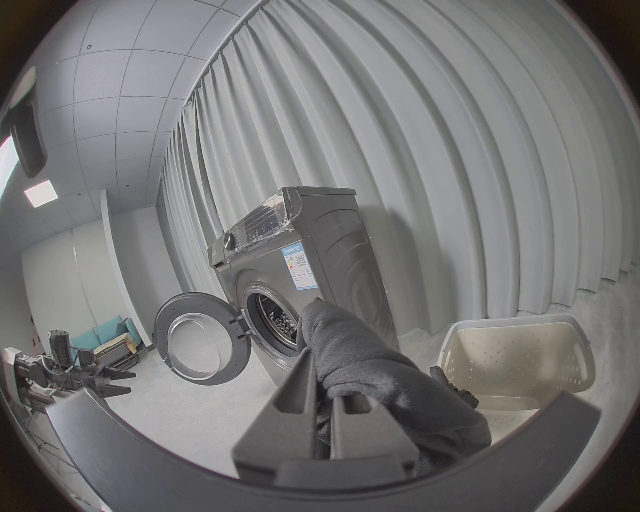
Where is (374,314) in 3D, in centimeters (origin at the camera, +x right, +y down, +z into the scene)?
(19.0, 21.1, 58.2)

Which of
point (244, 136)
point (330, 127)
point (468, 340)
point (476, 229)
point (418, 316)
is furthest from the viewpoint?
point (244, 136)

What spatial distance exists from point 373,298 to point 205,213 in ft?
5.731

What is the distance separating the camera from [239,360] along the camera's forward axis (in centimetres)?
66.7

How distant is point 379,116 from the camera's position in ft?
2.095

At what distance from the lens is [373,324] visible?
55.9 cm

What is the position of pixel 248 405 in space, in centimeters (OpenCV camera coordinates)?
(-39.8, 82.9, 72.0)

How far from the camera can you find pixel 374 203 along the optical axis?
0.813 m

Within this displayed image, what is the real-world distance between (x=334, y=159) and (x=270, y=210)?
1.912 ft

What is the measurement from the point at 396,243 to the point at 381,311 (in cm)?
37.6

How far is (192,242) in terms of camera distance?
179.5cm

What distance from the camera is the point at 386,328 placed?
0.663 m

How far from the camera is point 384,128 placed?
64.6 centimetres

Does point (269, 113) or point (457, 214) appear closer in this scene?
point (457, 214)

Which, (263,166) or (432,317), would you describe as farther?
(263,166)

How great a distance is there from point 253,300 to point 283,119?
101.8 centimetres

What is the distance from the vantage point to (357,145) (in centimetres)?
77.9
